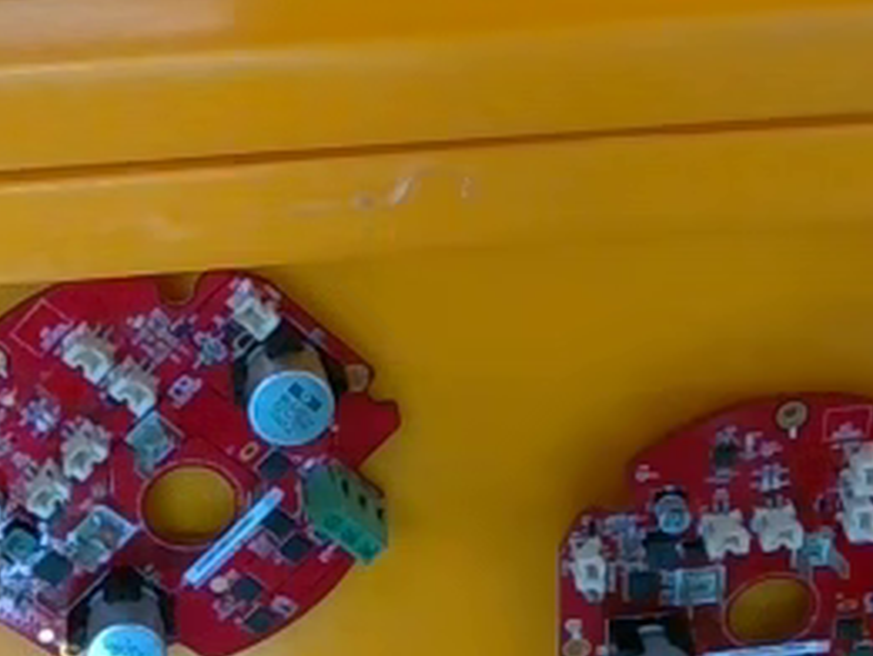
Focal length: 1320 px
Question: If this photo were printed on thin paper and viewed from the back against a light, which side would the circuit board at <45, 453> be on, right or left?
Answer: right

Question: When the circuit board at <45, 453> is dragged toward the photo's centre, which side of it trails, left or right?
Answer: left

